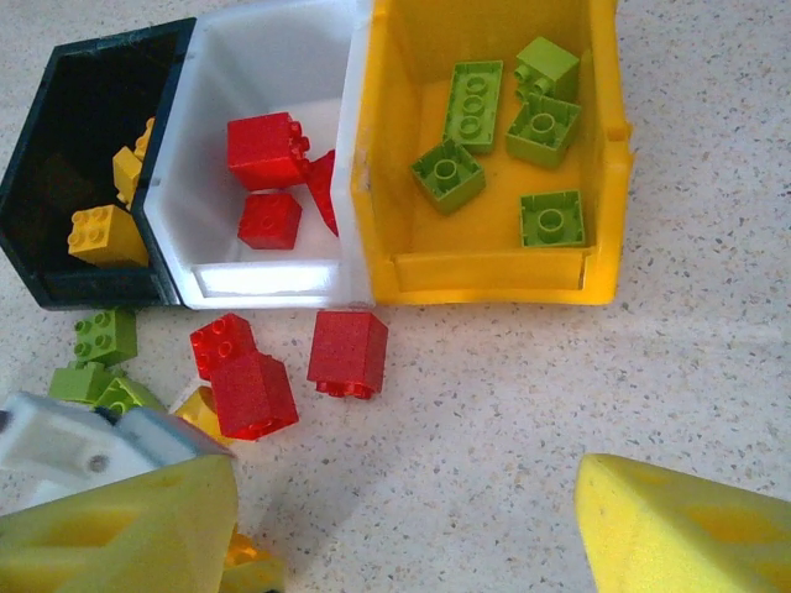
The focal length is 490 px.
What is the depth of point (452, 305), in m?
0.278
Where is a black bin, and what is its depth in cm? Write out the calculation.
Position in the image: (50, 290)
Opposite edges: (83, 308), (102, 37)
Span in the image = √((102 − 83)² + (308 − 37)²) = 272 px
Real span ≈ 18.4 cm
Distance = focal length × real span ÷ span in the image = 490 × 18.4 ÷ 272 = 33.1 cm
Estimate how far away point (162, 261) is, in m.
0.279
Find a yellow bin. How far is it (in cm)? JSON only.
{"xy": [494, 278], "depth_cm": 23.6}
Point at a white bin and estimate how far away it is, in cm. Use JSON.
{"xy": [272, 282], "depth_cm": 27.0}
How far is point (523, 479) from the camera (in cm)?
23.8
